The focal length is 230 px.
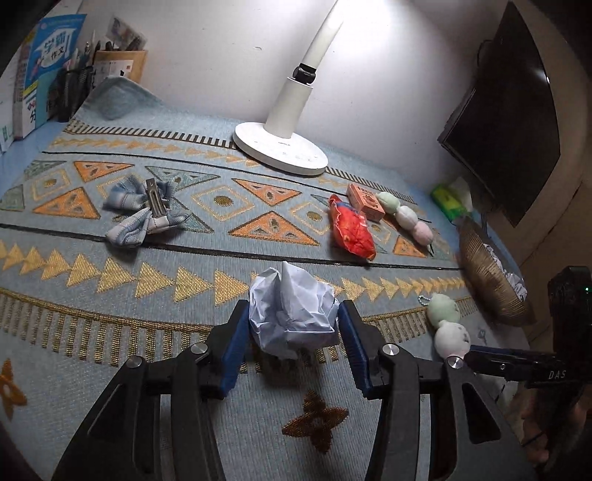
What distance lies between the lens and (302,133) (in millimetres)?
408

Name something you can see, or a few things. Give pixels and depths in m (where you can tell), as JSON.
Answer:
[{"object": "red snack bag", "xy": [352, 229], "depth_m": 0.211}, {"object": "woven basket", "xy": [492, 281]}, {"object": "blue cloth hair clip", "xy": [144, 211], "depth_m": 0.139}, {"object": "crumpled white paper ball", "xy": [292, 307], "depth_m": 0.099}, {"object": "orange box", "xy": [366, 202], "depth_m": 0.284}]

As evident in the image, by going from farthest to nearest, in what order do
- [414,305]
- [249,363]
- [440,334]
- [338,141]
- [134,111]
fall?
1. [338,141]
2. [134,111]
3. [414,305]
4. [440,334]
5. [249,363]

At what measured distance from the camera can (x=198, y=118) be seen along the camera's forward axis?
1.044 feet

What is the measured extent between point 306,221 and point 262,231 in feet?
0.18

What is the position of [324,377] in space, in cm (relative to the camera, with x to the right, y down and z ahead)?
(1.9, 8.2, 12.5)

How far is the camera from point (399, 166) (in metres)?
0.52

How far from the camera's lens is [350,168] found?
0.41m

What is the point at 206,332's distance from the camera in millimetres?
116

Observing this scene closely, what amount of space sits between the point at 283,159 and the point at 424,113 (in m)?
0.40

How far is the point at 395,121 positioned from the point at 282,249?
43.7 cm

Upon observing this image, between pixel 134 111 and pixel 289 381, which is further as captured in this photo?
pixel 134 111

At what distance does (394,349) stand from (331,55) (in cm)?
44.4

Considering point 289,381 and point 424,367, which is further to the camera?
point 289,381

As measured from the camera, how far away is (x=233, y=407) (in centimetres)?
9.3

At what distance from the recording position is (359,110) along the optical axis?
39.1 cm

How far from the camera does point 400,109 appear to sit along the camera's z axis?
0.40 metres

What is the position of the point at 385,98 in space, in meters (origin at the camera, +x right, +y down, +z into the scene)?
(0.192, -0.311, 0.376)
